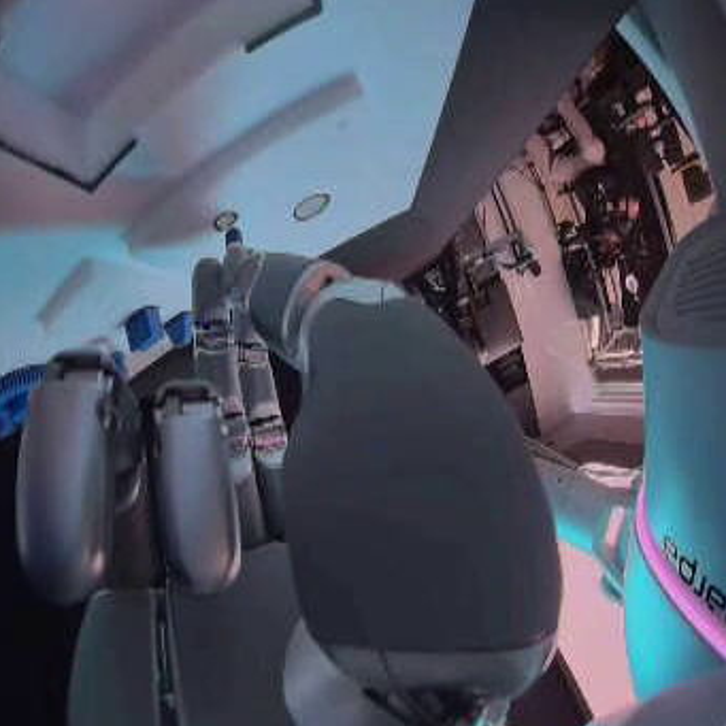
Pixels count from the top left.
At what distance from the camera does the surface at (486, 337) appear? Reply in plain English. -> Seen from the camera, the surface at (486, 337) lies at a depth of 1.450 meters.
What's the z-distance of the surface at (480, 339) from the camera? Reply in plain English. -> From the viewpoint of this photo, the surface at (480, 339) is 1.428 meters away.
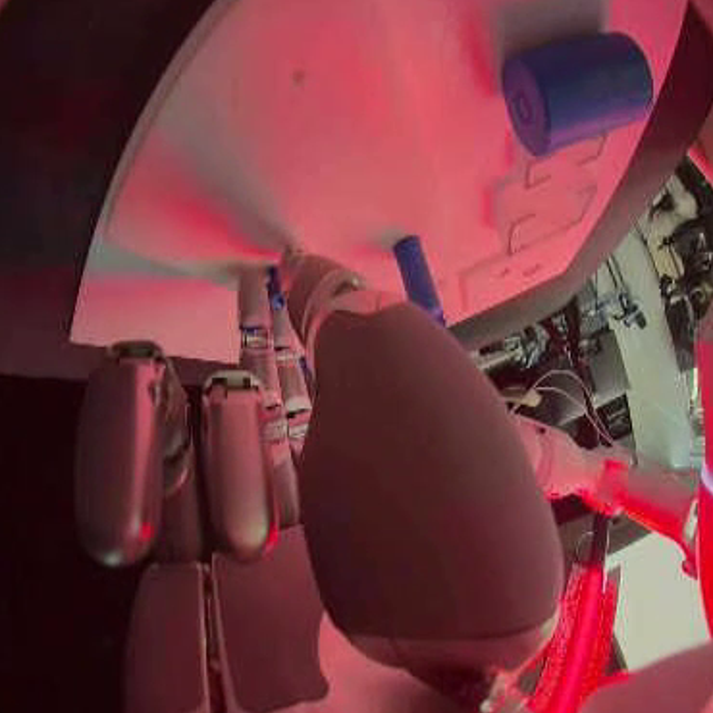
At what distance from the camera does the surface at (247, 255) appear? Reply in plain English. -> Seen from the camera, the surface at (247, 255) lies at a depth of 0.114 meters.
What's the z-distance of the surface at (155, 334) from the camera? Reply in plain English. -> From the viewpoint of this photo, the surface at (155, 334) is 0.141 meters away.
